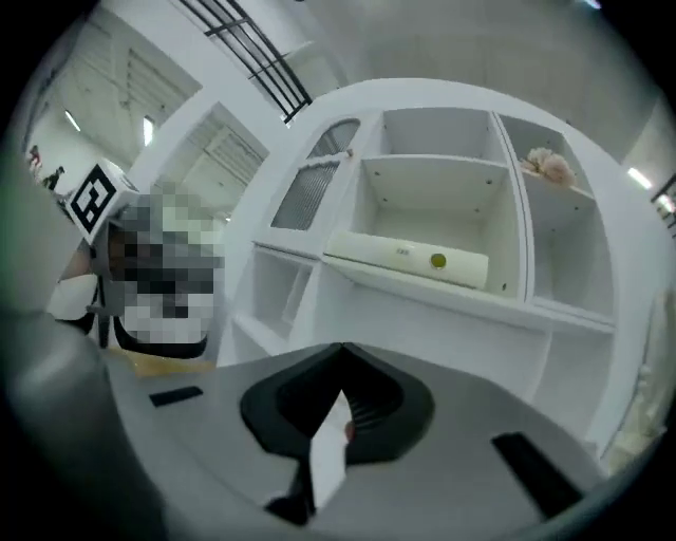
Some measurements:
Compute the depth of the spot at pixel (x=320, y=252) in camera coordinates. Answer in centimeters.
34.5
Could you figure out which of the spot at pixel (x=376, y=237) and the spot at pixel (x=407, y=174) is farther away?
spot at pixel (x=407, y=174)
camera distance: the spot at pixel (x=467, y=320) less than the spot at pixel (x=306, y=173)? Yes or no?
Yes
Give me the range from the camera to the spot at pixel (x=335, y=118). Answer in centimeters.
53.0
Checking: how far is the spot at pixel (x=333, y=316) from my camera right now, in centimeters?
44.7
